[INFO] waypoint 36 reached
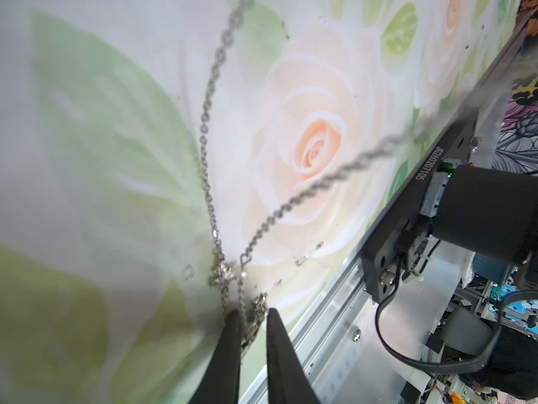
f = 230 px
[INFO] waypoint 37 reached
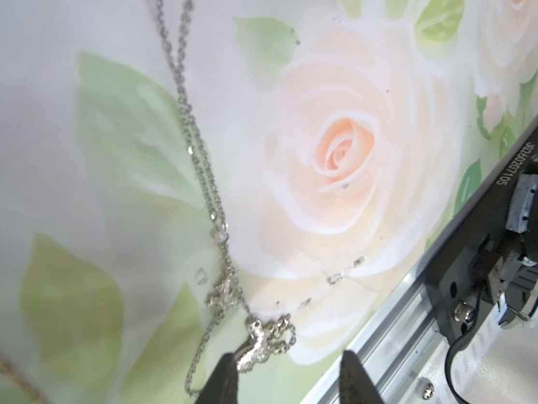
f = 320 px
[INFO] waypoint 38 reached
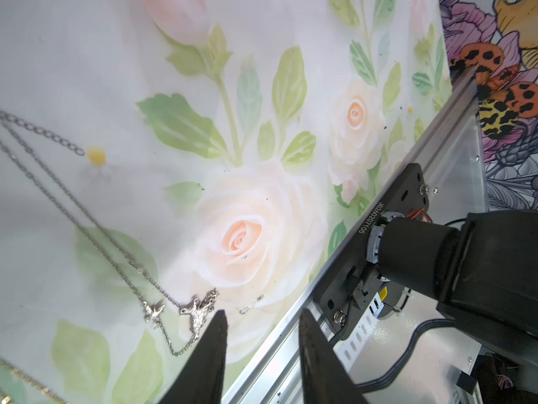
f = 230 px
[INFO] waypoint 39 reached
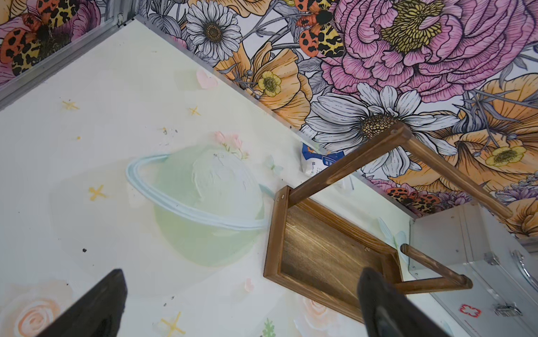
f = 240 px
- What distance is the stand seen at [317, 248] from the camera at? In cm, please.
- 47.7 centimeters.
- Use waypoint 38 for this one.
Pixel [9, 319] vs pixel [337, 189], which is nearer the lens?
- Pixel [9, 319].
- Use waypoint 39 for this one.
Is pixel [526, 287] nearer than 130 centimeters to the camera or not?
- Yes.
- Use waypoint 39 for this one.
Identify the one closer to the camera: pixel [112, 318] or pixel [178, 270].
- Pixel [112, 318].
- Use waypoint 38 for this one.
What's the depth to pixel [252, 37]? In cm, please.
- 14.9 centimeters.
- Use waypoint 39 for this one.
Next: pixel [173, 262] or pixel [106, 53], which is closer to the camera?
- Pixel [173, 262].
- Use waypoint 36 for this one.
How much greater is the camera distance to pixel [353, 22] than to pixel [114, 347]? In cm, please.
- 3.0 centimeters.
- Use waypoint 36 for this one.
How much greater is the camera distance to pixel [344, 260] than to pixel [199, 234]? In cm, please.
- 7.7 centimeters.
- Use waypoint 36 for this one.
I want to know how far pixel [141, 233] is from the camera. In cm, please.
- 6.3 centimeters.
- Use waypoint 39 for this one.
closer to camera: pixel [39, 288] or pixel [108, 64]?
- Pixel [39, 288].
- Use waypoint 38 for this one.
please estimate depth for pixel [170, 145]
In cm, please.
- 13.0 centimeters.
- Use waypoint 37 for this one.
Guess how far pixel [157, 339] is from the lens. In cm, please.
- 10.9 centimeters.
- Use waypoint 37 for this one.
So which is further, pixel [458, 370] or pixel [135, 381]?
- Pixel [458, 370].
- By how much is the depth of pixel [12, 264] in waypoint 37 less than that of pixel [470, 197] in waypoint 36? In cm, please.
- 8.7 centimeters.
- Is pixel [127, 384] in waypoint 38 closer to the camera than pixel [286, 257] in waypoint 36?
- No.
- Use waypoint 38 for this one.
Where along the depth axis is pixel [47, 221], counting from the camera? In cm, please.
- 10.5 centimeters.
